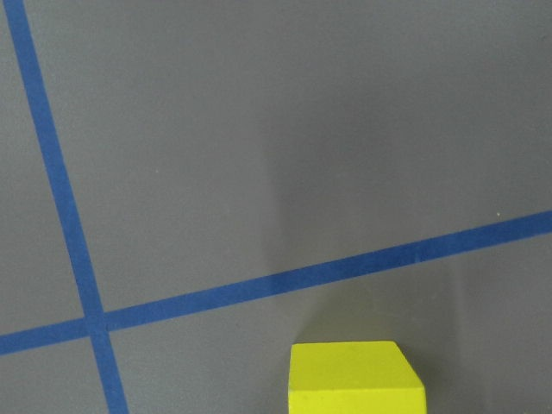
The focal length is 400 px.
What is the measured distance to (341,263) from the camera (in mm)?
191

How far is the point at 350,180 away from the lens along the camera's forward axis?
0.189m

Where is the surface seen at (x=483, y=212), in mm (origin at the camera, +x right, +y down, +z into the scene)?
(96, 2, 186)

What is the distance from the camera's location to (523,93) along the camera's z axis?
18.1cm

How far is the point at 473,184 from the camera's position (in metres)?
0.185

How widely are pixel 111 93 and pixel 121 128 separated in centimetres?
1.8

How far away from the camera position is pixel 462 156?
0.606 feet

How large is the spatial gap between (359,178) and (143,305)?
12.2cm

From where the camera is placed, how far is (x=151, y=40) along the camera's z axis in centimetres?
19.1

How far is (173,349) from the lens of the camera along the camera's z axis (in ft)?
0.652

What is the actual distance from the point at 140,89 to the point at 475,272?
0.596 feet

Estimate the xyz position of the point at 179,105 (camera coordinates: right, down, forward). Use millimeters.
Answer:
(-46, -49, 192)

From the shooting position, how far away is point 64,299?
201 mm

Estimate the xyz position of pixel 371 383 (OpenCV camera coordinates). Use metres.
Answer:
(0.036, 0.065, 0.149)

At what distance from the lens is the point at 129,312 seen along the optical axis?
19.9cm

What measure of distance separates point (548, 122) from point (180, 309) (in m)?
0.194

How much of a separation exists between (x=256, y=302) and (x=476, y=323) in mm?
105

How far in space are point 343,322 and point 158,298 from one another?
9.1 centimetres
